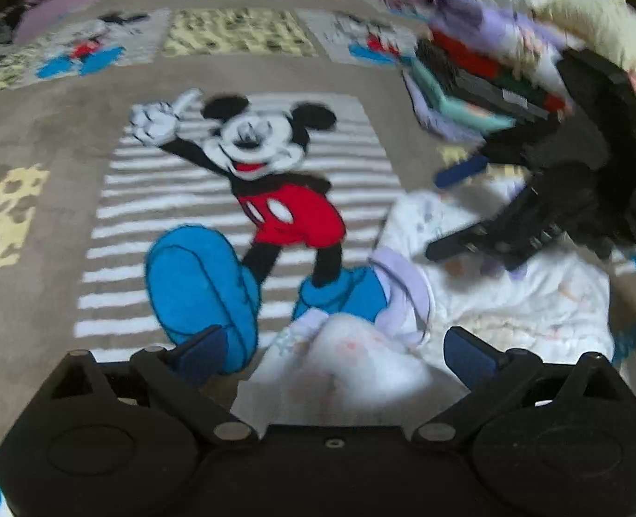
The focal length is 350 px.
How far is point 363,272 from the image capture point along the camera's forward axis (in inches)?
10.12

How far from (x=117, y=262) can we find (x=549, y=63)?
0.52 meters

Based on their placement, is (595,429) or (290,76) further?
(290,76)

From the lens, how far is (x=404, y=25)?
2.561 ft

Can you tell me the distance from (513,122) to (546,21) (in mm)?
664

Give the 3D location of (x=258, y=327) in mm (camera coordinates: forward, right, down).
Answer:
(228, -40, 47)

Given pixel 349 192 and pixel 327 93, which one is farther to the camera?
pixel 327 93

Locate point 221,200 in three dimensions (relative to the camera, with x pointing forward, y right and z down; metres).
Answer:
(0.292, -0.084, -0.050)

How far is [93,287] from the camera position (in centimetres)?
22.1

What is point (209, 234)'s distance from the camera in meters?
0.27

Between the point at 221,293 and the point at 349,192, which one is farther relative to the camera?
the point at 349,192

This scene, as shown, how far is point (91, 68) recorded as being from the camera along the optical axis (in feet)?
1.37

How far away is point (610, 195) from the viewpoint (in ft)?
0.49

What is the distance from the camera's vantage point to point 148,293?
228mm

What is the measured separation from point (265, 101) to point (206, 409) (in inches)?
15.97

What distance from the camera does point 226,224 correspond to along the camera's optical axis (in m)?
0.28

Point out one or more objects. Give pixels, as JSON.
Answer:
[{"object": "brown cartoon-mouse blanket", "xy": [45, 127]}, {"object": "white floral garment", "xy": [510, 294]}]

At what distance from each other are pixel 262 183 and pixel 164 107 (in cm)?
19.2
